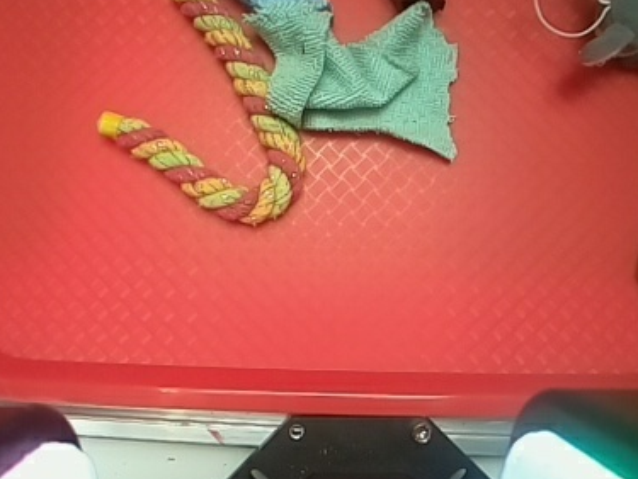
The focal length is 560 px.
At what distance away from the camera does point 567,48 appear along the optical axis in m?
0.322

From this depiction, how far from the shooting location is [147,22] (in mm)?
311

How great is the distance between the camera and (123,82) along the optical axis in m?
0.308

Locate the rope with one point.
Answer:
(276, 135)

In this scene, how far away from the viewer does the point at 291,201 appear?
0.305 meters

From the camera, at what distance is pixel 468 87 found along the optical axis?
316 mm

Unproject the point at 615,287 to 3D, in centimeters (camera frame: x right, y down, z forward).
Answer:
(16.3, 2.7, 31.3)

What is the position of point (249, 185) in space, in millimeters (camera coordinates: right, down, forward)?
(-38, -29, 304)

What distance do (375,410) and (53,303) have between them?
0.593 feet

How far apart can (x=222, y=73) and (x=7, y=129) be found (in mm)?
126

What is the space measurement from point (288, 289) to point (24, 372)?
0.486ft

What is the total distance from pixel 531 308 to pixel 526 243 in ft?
0.115

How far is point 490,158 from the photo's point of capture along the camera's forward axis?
31.4 cm

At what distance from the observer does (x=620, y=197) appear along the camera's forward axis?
31.7cm

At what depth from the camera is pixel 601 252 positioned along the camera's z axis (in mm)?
314

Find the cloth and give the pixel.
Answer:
(366, 80)
